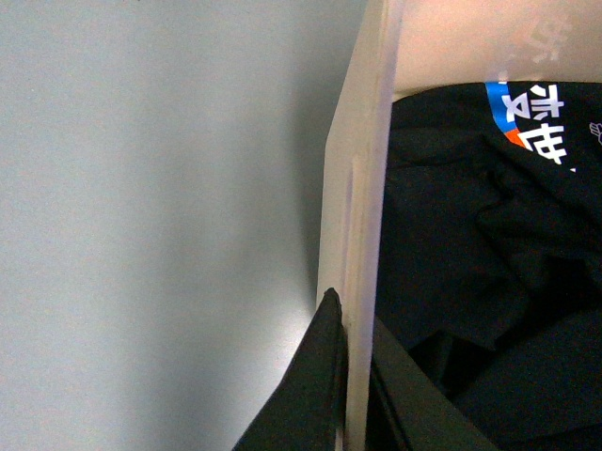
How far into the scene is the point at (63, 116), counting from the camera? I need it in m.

Maybe 0.322m.

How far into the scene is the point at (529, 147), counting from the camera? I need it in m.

Maybe 0.255m.

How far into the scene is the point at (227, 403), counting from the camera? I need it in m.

Maybe 0.314m.

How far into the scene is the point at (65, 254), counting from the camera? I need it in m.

Maybe 0.316m.

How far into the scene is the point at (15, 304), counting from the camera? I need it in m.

Maybe 0.312m.

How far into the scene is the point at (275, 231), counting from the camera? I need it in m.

Maybe 0.322m.

